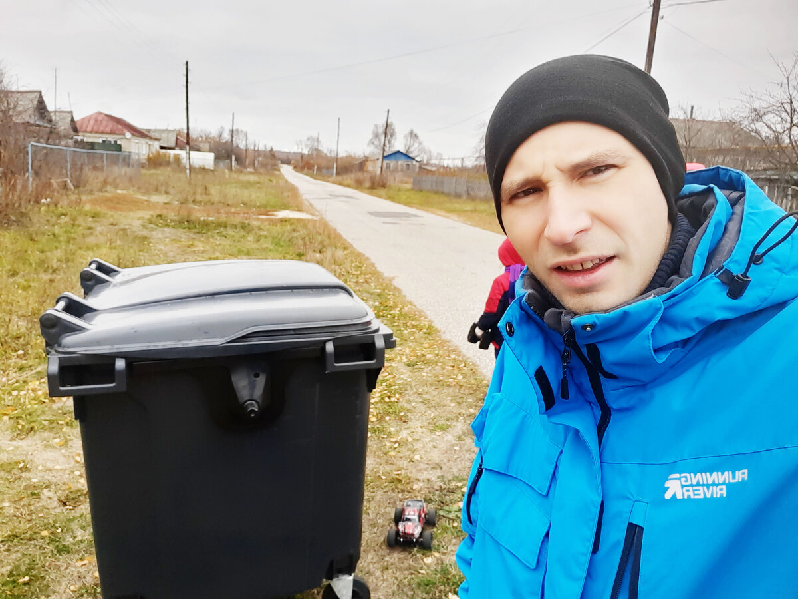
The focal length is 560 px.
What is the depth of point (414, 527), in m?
2.77
